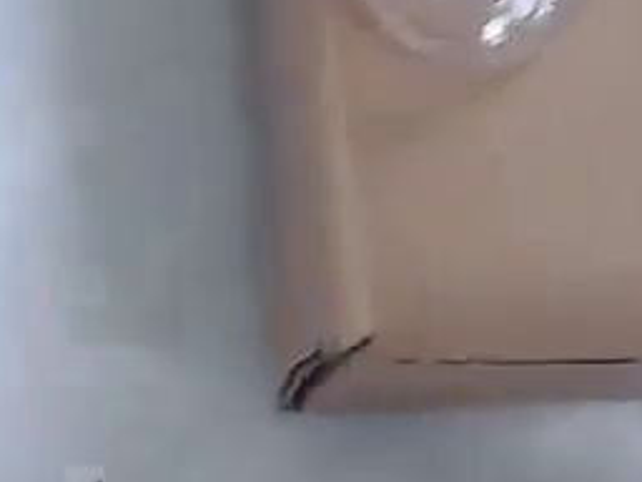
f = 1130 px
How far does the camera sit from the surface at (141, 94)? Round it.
20 cm.
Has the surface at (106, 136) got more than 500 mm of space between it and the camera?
No.
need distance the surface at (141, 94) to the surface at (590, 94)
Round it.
8 cm.
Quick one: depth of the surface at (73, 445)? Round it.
18 cm.
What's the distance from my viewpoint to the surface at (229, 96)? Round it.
20 cm.
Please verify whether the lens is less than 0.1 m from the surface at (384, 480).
No.
